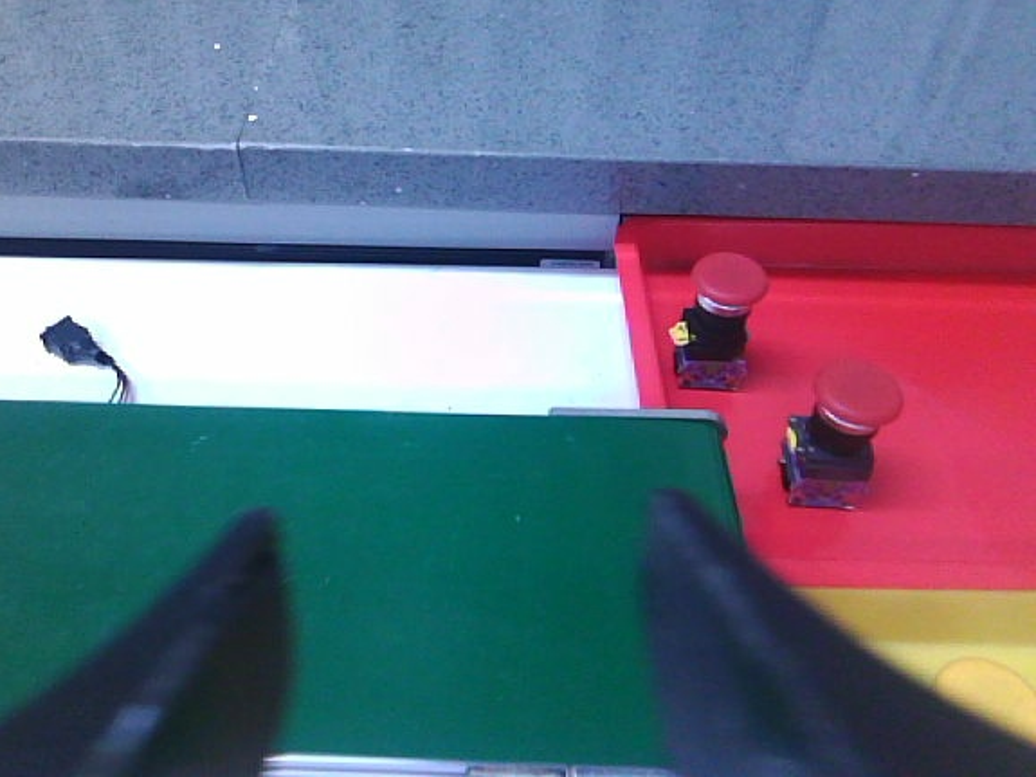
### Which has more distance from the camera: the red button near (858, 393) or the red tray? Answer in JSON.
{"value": "red tray"}

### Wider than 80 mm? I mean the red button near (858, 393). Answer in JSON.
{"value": false}

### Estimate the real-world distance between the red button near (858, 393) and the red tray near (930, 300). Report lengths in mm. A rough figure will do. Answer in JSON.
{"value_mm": 184}

